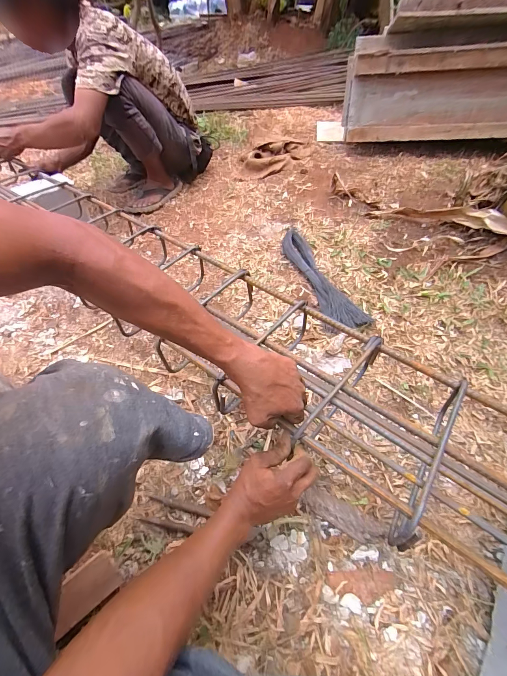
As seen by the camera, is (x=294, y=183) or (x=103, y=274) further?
(x=294, y=183)

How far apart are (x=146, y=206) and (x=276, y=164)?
561mm

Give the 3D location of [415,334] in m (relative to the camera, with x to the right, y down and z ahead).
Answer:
(0.399, -0.009, 0.758)

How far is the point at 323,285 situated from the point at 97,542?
0.723 meters

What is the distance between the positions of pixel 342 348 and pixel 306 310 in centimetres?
22.9

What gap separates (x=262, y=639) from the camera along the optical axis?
43.3cm

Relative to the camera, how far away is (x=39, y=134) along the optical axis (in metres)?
0.886

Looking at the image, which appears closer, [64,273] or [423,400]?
[64,273]

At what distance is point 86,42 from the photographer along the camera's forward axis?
841 millimetres

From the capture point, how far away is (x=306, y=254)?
37.68 inches

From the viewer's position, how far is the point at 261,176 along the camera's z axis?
1.251m

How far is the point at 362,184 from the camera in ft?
3.502

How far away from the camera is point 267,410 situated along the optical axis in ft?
1.199

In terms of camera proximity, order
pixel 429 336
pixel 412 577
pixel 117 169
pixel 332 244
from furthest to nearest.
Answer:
pixel 117 169 > pixel 332 244 > pixel 429 336 > pixel 412 577

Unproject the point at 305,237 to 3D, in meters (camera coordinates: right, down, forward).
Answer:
(0.169, -0.325, 0.996)

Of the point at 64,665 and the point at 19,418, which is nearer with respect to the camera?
the point at 19,418

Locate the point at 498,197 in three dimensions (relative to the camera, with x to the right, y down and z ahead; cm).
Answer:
(66.7, -38.2, 83.5)

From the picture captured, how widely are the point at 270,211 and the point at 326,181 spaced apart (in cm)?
25.8

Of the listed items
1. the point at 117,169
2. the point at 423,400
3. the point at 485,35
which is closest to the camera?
the point at 423,400

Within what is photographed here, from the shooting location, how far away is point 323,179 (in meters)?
1.177

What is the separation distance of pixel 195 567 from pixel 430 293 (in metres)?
0.812

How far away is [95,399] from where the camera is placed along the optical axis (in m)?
0.213

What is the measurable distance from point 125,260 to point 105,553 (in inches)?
18.40
